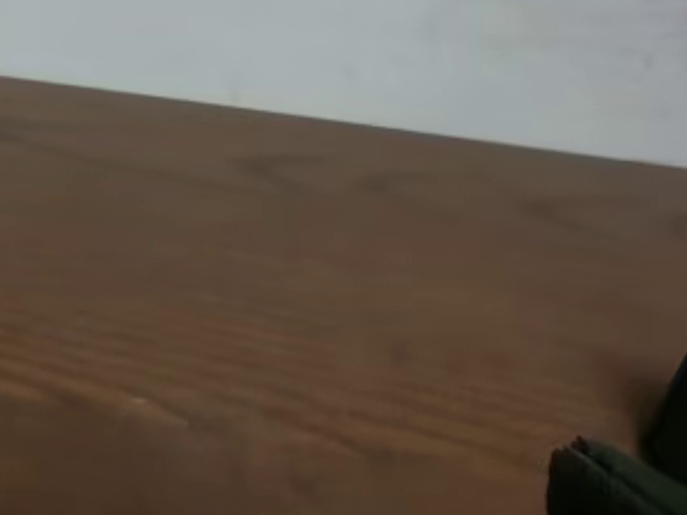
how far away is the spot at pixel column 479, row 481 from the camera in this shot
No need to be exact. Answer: about 33 centimetres
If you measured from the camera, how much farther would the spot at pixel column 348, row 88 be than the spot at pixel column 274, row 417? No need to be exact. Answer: about 27 centimetres
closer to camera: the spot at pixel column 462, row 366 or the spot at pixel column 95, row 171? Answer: the spot at pixel column 462, row 366
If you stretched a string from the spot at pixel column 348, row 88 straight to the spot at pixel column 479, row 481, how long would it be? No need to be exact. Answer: about 36 centimetres
